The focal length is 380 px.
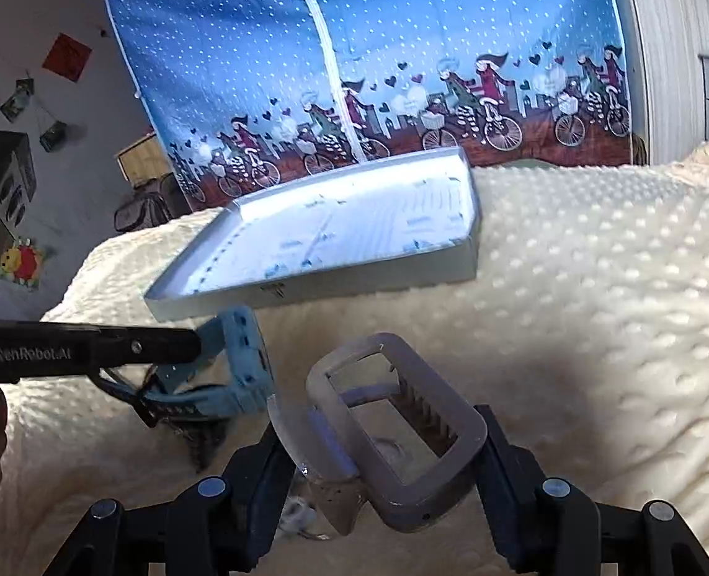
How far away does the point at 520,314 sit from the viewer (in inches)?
9.01

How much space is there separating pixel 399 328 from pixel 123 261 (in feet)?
1.701

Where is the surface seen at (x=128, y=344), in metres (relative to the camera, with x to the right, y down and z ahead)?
(-0.106, 0.024, 0.153)

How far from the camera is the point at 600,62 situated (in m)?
0.708

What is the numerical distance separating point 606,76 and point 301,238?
929 millimetres

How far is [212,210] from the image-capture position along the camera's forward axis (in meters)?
0.676

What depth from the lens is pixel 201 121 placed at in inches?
44.36

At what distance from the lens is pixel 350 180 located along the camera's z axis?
20.06 inches

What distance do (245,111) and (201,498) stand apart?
119.2 centimetres

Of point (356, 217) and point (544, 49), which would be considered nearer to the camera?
point (356, 217)

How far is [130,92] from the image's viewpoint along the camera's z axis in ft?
7.240

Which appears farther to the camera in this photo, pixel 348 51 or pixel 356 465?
pixel 348 51

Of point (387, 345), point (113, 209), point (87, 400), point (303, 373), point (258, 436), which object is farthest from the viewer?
point (113, 209)

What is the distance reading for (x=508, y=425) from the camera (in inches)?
6.65

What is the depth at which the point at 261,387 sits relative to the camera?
0.169m

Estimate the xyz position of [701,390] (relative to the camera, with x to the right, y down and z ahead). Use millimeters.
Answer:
(163, 45, 118)

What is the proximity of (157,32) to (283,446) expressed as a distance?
1463 millimetres
